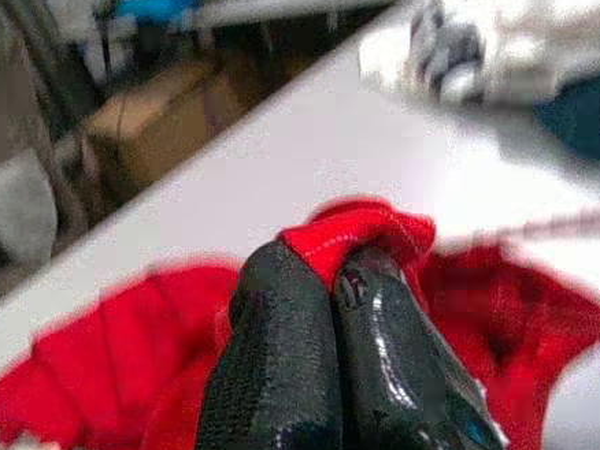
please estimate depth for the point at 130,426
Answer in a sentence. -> The camera sees the point at 130,426 at a depth of 37.2 cm.
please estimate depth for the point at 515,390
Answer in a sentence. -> The camera sees the point at 515,390 at a depth of 23.1 cm.
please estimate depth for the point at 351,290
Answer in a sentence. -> The camera sees the point at 351,290 at a depth of 7.4 cm.
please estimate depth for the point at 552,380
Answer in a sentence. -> The camera sees the point at 552,380 at a depth of 24.5 cm.
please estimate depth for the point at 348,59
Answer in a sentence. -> The camera sees the point at 348,59 at a depth of 88.1 cm.
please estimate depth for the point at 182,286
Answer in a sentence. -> The camera sees the point at 182,286 at a depth of 45.6 cm.
